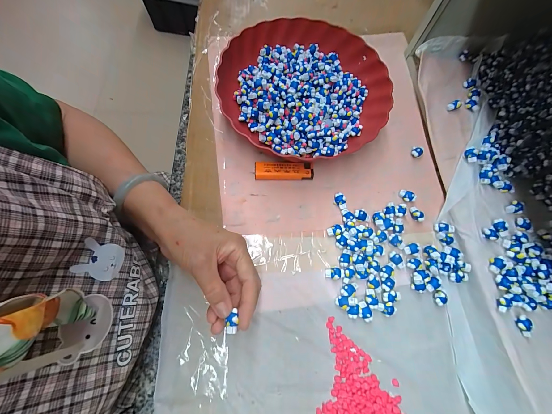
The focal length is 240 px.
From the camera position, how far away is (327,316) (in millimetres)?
281

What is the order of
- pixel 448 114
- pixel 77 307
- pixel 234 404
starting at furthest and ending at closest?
pixel 448 114
pixel 234 404
pixel 77 307

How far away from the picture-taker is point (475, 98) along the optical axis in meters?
0.382

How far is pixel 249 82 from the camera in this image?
1.250ft

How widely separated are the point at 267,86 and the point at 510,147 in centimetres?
36.2

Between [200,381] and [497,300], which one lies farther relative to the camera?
[497,300]

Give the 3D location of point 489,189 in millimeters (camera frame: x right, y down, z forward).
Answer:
(294, -24, 333)

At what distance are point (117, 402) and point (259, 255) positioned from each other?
24.3 cm

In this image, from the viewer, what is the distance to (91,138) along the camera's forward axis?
0.296 metres

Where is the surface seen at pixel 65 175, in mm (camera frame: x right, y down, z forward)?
(-182, -27, 208)

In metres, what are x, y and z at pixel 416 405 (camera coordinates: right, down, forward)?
(0.151, 0.213, 0.259)

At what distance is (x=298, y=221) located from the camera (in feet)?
1.056

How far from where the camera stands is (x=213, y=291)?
0.226m

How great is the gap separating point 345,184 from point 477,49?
351 mm

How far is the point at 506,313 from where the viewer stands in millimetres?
272

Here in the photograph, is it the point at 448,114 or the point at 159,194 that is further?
the point at 448,114

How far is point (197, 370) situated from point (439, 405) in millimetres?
261

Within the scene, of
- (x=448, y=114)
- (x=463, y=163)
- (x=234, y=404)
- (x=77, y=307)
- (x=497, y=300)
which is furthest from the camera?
(x=448, y=114)

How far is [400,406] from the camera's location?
25.6 centimetres

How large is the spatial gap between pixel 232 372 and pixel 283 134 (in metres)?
0.295

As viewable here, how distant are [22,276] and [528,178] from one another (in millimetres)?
564

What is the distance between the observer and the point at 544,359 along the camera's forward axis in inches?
10.31

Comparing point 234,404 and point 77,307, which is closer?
point 77,307
